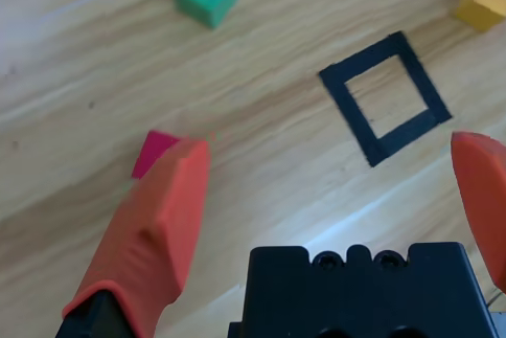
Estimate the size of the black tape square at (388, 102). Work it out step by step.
Real size ≈ 10.0 cm
Opposite edges: (359, 52), (411, 141)
Size in pixels = √((411 - 359)² + (141 - 52)²) = 103 px
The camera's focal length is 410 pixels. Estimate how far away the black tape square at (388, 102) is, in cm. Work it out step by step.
Distance from the camera = focal length × real size / size in pixels = 410 × 10.0 / 103 = 39.8 cm
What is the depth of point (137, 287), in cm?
9.1
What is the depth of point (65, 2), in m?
0.359
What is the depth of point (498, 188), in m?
0.114
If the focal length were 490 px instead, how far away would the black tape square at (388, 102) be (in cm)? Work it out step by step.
Distance from the camera = focal length × real size / size in pixels = 490 × 10.0 / 103 = 47.6 cm
